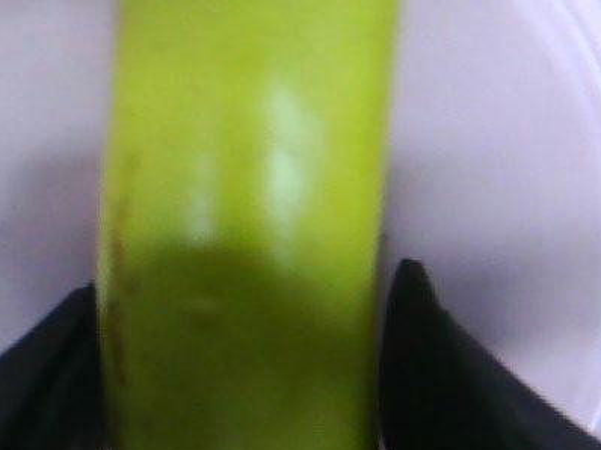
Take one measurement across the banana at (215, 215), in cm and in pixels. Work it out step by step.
True span ≈ 3.7 cm
Opposite edges: (101, 213), (379, 219)
Span in the image = √((379 − 101)² + (219 − 213)²) = 278 px
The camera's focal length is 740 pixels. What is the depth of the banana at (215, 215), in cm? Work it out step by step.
Depth = focal length × true span / span in the image = 740 × 3.7 / 278 = 9.8 cm
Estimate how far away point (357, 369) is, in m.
0.097
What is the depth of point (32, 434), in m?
0.084
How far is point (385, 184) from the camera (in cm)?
13.7
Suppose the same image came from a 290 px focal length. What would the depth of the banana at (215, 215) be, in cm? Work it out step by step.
Depth = focal length × true span / span in the image = 290 × 3.7 / 278 = 3.9 cm
